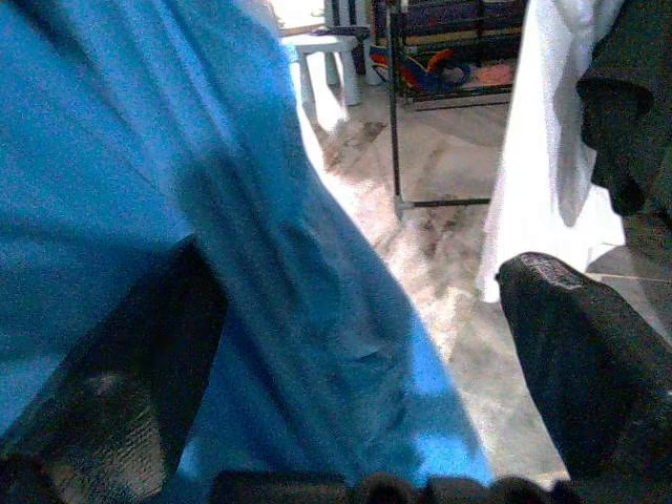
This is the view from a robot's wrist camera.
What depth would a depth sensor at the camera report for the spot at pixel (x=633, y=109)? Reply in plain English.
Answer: The camera is separated from the spot at pixel (x=633, y=109) by 20.5 inches.
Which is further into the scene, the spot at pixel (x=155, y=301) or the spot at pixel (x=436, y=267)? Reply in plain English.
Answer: Of the spot at pixel (x=155, y=301) and the spot at pixel (x=436, y=267), the one sitting further away is the spot at pixel (x=436, y=267).
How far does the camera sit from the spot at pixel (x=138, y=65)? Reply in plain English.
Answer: The spot at pixel (x=138, y=65) sits 3.0 inches from the camera.
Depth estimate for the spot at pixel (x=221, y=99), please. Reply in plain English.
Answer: Along the camera's viewing axis, the spot at pixel (x=221, y=99) is 3.2 inches out.
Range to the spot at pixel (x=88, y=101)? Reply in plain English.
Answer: Along the camera's viewing axis, the spot at pixel (x=88, y=101) is 3.1 inches out.
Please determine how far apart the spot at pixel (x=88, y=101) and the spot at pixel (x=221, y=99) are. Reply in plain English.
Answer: The straight-line distance between the spot at pixel (x=88, y=101) and the spot at pixel (x=221, y=99) is 0.9 inches.
